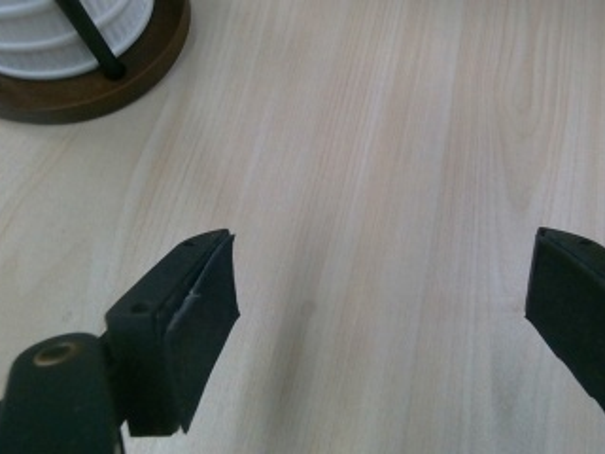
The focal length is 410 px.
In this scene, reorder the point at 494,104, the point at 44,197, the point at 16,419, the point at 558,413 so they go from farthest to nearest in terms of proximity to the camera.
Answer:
1. the point at 494,104
2. the point at 44,197
3. the point at 558,413
4. the point at 16,419

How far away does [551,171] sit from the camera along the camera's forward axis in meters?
0.174

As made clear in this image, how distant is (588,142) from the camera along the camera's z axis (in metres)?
0.180

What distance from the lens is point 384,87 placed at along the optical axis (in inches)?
7.30

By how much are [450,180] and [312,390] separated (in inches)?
4.01

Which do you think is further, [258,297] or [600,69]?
[600,69]

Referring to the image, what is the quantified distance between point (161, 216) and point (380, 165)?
0.091 m

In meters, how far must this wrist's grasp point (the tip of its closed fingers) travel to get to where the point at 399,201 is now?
0.062

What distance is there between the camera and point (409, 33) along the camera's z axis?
19.7cm

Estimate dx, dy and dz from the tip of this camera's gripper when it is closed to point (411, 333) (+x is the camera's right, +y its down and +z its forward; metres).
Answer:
(0.019, 0.034, 0.039)

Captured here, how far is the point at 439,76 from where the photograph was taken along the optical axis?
18.9 cm

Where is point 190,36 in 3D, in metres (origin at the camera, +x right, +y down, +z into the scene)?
(-0.050, -0.086, 0.190)

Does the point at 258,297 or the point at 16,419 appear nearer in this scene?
the point at 16,419

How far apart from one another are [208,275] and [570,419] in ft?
0.473

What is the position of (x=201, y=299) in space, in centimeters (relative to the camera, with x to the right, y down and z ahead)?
(-1.9, 1.4, 7.9)

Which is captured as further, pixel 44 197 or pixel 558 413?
pixel 44 197

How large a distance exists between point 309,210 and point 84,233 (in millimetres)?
84

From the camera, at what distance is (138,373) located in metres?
0.068

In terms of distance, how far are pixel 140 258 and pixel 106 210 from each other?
24 millimetres

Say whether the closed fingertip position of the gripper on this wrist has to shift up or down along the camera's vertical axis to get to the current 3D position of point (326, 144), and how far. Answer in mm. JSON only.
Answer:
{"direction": "up", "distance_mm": 42}

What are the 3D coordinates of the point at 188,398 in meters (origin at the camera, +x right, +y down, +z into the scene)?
(-0.020, 0.030, 0.074)

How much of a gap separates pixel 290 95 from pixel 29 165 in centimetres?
10.7

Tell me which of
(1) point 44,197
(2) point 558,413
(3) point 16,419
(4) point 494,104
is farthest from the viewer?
(4) point 494,104

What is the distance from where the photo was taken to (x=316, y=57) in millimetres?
189

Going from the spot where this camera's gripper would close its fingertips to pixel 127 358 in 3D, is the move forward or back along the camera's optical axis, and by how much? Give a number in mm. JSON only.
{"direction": "back", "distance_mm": 44}

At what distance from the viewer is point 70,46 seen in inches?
6.13

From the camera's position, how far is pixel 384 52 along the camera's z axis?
0.192 meters
